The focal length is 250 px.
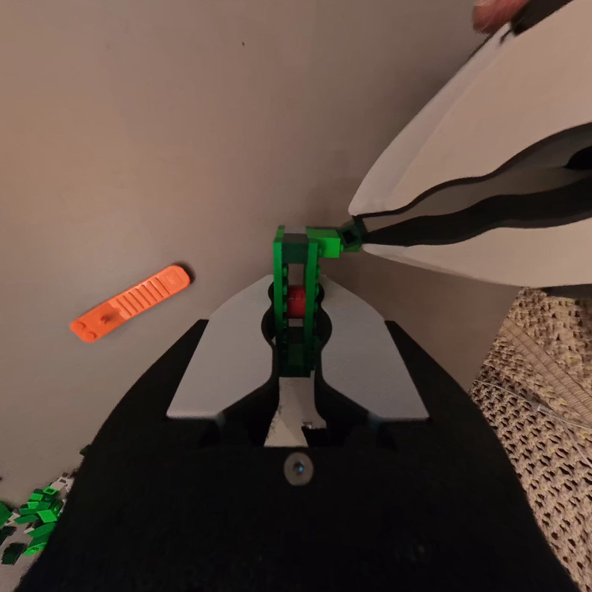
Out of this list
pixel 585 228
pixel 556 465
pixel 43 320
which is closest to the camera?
pixel 585 228

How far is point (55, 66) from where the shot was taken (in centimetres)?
10.7

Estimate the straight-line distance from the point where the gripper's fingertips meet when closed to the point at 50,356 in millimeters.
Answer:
165

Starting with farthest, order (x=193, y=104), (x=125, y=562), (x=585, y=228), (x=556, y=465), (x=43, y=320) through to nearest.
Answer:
(x=556, y=465) → (x=43, y=320) → (x=193, y=104) → (x=585, y=228) → (x=125, y=562)

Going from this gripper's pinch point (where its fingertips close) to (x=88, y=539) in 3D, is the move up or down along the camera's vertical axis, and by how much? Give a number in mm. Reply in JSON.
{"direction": "down", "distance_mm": 50}

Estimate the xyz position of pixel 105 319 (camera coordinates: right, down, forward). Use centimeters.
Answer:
(-11.0, 1.4, 14.3)

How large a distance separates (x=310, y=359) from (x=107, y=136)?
0.14 m

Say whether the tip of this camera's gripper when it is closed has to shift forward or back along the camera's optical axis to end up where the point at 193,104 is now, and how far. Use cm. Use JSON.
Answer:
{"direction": "back", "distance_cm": 2.4}

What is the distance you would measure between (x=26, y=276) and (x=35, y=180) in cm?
5.4

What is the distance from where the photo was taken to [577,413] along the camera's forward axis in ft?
0.61

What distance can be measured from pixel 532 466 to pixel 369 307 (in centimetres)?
24.4

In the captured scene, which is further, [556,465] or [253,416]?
[556,465]

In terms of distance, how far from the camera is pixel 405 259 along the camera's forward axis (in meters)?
0.09

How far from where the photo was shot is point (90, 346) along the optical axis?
160mm

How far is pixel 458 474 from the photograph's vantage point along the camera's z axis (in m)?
0.05

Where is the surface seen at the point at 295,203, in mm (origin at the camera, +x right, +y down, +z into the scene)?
(0, -54, 144)

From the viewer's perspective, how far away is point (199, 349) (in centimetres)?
8.2

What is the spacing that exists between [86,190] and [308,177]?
0.377 feet

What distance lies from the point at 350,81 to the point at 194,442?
0.17m

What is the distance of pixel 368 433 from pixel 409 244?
59 millimetres

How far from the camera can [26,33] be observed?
102 millimetres

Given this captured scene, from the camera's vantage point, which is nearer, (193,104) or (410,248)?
(410,248)

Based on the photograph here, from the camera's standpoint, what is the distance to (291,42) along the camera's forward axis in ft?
0.38

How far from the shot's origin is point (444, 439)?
5.8 cm

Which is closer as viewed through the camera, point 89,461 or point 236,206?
point 89,461

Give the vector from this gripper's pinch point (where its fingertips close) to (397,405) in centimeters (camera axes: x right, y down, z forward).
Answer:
(2.6, 3.8, -7.8)

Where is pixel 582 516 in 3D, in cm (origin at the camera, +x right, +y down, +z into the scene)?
(21.0, 16.2, 18.2)
